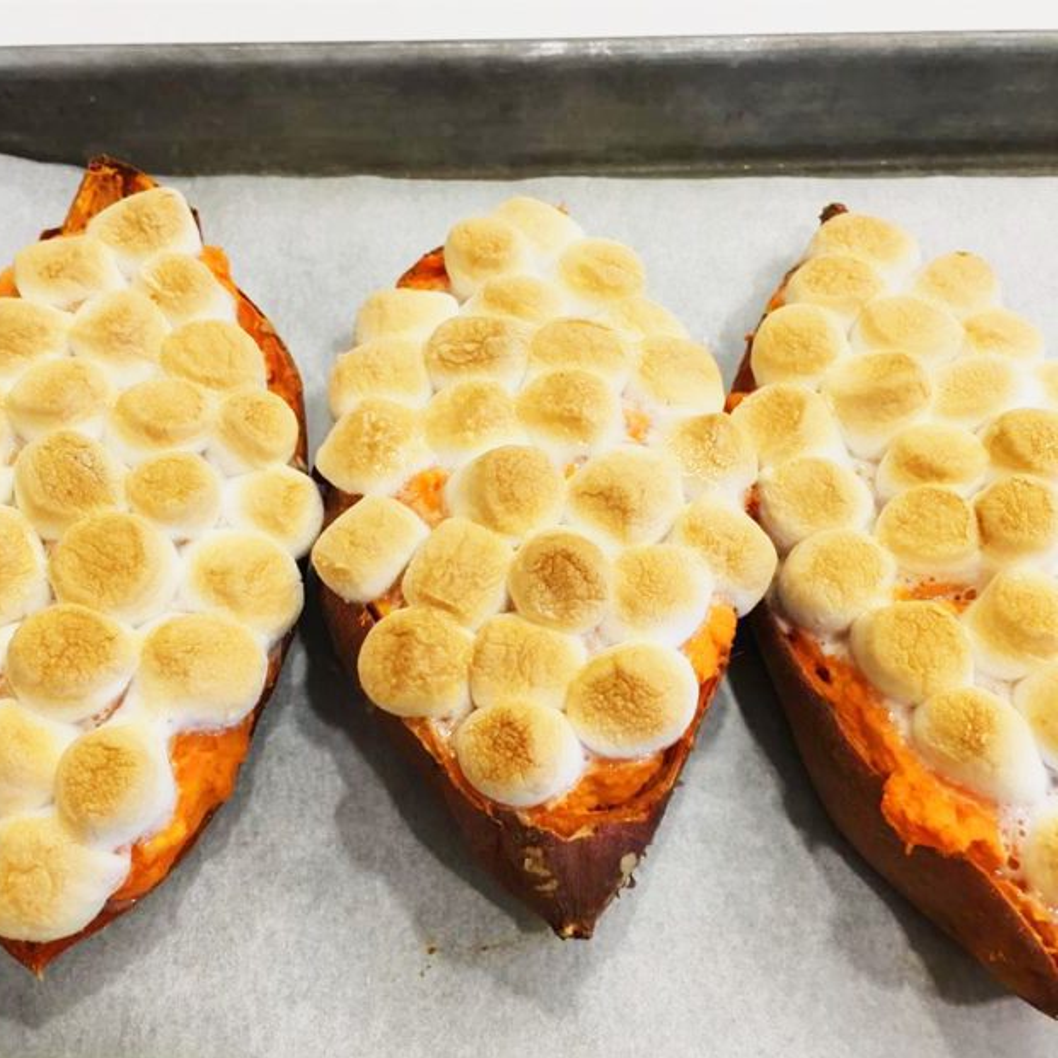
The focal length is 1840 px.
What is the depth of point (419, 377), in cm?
36.7
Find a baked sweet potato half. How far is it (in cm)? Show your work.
Position in the image: (96, 568)
Edges: (34, 970), (150, 179)
Apparent size = √((150 - 34)² + (970 - 179)²) = 799 px
Actual size ≈ 14.9 cm
Distance = focal length · actual size / apparent size = 1840 · 14.9 / 799 = 34.3 cm
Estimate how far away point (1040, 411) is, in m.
0.36
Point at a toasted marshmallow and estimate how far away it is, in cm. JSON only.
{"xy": [43, 879], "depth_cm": 31.9}
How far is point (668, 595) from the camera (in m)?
0.34
